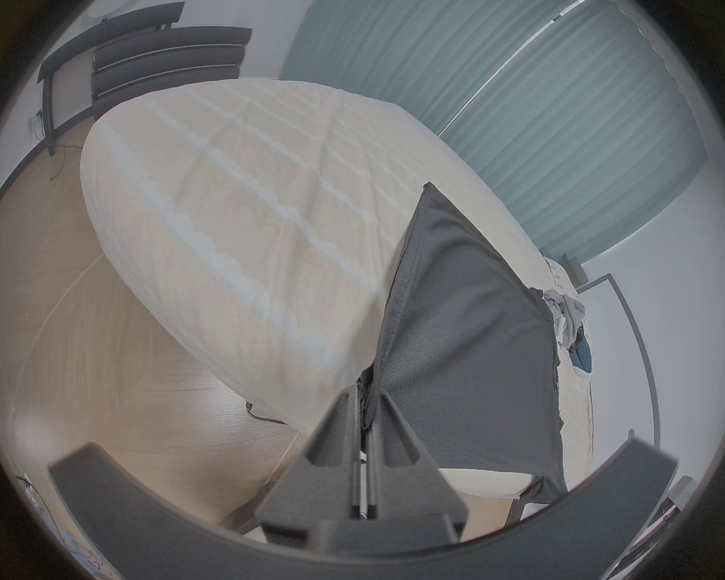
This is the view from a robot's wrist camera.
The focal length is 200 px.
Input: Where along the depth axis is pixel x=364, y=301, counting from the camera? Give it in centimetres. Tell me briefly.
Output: In camera coordinates, pixel x=364, y=301 has a depth of 16.6 centimetres.
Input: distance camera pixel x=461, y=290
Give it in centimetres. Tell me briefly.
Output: Pixel x=461, y=290 has a depth from the camera of 23.5 centimetres.
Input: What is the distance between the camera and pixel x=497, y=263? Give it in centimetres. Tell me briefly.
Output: Pixel x=497, y=263 appears at a camera distance of 34.6 centimetres.
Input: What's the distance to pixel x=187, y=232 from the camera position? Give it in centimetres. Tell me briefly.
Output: The distance between the lens and pixel x=187, y=232 is 11.2 centimetres.
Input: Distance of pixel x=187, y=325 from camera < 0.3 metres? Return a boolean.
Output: true
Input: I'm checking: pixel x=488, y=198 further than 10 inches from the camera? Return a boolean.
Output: true
